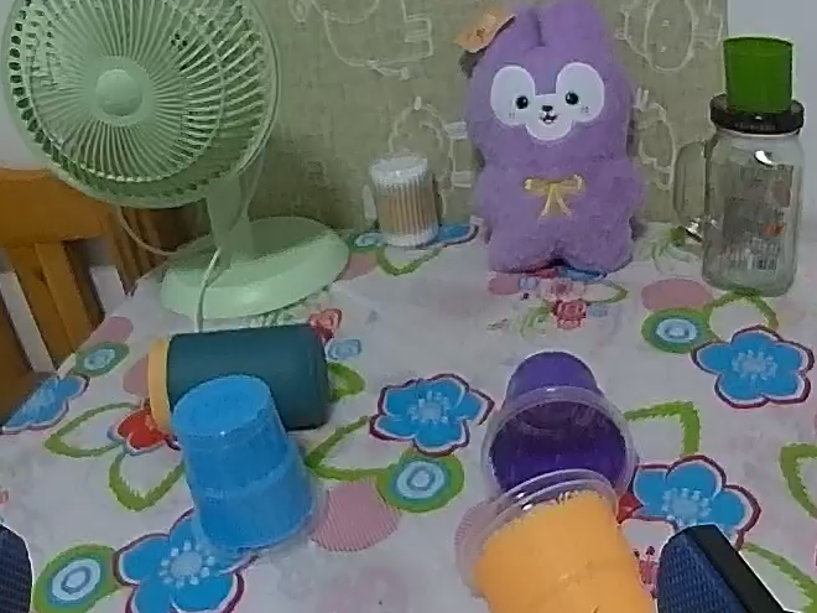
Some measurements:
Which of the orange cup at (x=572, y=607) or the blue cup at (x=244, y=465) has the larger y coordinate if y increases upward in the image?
The blue cup
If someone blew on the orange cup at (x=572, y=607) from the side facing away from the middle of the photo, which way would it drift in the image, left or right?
Left
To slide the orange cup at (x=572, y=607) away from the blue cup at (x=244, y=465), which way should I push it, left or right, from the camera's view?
Right
